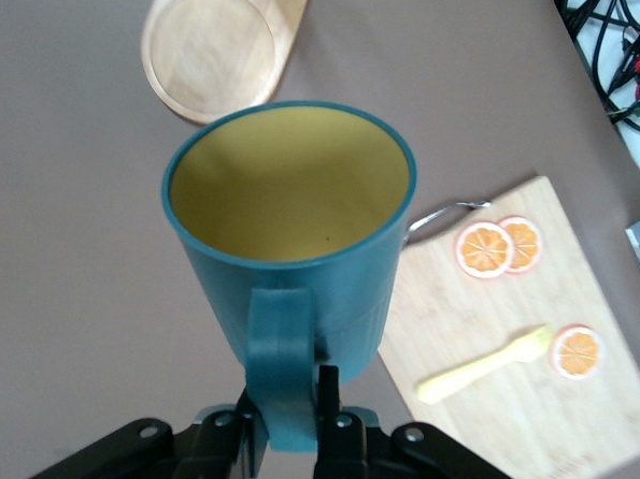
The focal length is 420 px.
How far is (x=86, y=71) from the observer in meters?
0.414

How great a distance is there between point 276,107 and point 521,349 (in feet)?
1.314

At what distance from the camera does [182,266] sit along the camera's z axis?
0.434 metres

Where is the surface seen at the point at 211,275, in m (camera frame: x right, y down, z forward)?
(-0.032, 0.011, 0.121)

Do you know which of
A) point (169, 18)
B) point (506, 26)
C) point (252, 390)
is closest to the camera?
point (252, 390)

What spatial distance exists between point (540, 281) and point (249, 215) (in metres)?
0.375

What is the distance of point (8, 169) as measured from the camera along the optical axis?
16.42 inches

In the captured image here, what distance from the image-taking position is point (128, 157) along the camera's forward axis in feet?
1.386

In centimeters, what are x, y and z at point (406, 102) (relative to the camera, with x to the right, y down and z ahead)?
(8.9, -14.2, 43.3)

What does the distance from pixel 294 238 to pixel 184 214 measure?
0.065m

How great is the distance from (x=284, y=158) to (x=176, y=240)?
0.296 metres

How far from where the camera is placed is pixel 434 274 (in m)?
0.431

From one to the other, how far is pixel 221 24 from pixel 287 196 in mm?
308

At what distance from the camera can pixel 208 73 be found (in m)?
0.411

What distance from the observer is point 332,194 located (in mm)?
176

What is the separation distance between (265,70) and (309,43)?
5.5cm

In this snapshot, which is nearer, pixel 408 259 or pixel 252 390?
pixel 252 390

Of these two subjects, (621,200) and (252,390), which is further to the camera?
(621,200)

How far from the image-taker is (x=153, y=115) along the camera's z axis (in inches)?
16.56

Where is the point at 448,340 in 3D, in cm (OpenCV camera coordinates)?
(13.5, 10.8, 43.8)

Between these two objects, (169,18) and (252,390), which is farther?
(169,18)

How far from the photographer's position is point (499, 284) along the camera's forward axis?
0.436 m

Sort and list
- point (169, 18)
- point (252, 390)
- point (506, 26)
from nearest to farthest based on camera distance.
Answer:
point (252, 390)
point (169, 18)
point (506, 26)
